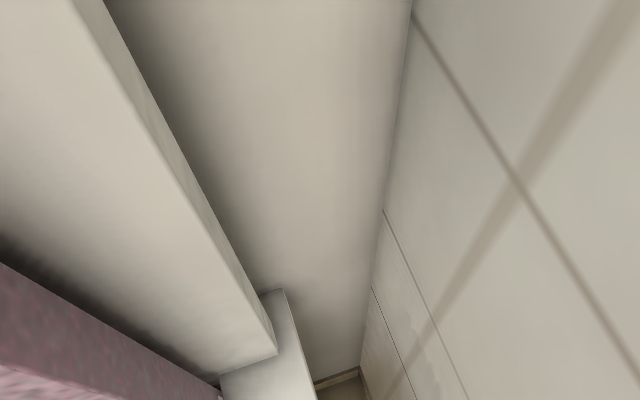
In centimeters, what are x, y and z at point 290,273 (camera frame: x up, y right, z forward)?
(-7.0, -2.8, 45.7)

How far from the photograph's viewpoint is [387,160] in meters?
0.337

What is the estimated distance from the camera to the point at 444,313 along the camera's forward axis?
322 mm

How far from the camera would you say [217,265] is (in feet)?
0.805

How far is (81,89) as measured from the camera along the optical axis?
0.128m

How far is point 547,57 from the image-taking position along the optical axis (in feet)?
0.469

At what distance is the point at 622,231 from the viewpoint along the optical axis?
135 mm

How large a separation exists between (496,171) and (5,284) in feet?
0.595

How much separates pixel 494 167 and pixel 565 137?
0.049 m

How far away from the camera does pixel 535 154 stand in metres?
0.164

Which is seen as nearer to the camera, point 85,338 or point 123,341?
point 85,338

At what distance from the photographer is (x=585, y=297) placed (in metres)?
0.161

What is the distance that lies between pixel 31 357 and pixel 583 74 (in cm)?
18.9

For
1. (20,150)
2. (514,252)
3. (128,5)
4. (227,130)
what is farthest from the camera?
(227,130)

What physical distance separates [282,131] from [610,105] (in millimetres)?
176

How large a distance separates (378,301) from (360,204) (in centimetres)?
21.5

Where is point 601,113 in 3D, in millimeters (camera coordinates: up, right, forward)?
(23, 75, 129)

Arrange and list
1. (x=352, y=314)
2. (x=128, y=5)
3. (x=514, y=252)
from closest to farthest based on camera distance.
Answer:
(x=128, y=5), (x=514, y=252), (x=352, y=314)

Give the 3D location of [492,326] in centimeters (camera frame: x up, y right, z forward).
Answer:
(-6.5, 8.9, 24.8)

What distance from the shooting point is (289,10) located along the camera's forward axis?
0.670 ft

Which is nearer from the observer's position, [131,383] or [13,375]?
[13,375]

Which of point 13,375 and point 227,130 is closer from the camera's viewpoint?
point 13,375

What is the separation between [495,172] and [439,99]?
1.96 inches
